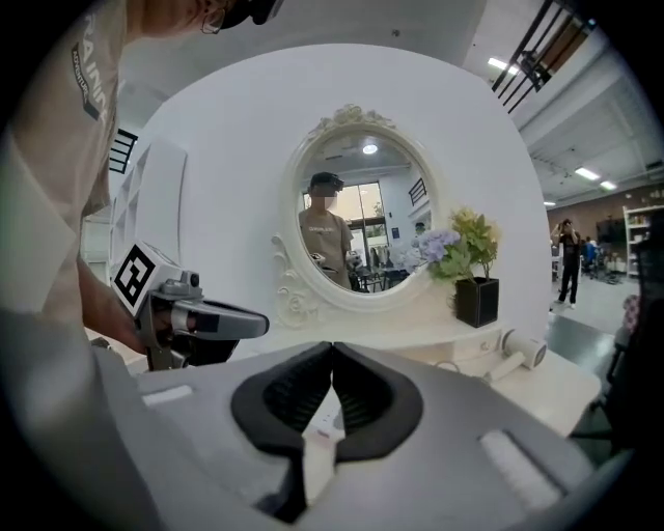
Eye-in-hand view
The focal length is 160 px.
Please tell me the depth of pixel (350,193) as seen from the camera. Measure in mm. No need to be exact. Don't use digits.
five hundred forty-one millimetres

delta depth pixel (221,241) vs pixel (288,262)? Measure in mm. No need to be exact. Don't use digits.
ninety-nine millimetres

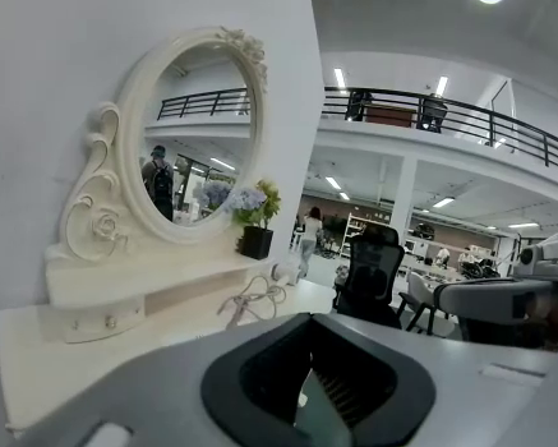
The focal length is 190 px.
Please tell me the depth of pixel (295,93) as seen from the camera. Measure in mm. No need to be exact. Don't use digits.
nine hundred forty-nine millimetres

delta depth pixel (322,198) vs pixel (299,107)? Measure in mm. No need to be exact. Don't use digits.
four thousand six hundred sixty-three millimetres

